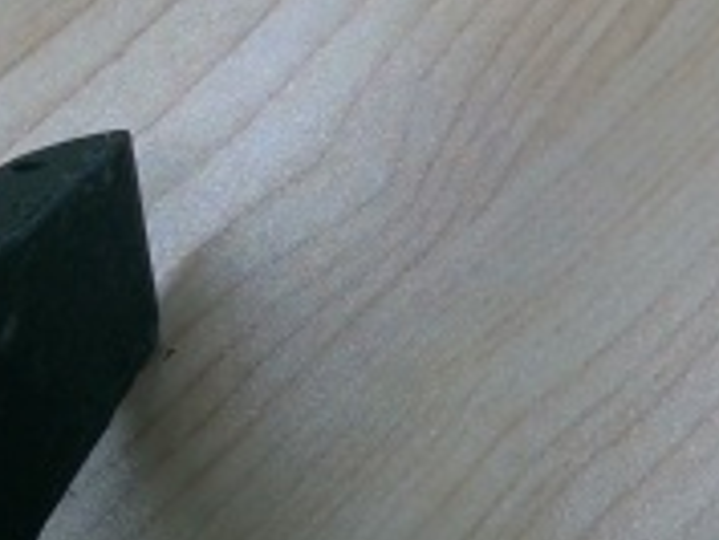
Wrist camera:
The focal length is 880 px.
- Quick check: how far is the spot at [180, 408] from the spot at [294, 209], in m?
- roughly 0.025 metres
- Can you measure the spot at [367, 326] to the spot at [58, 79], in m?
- roughly 0.051 metres
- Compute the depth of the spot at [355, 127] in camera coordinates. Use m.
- roughly 0.107 metres
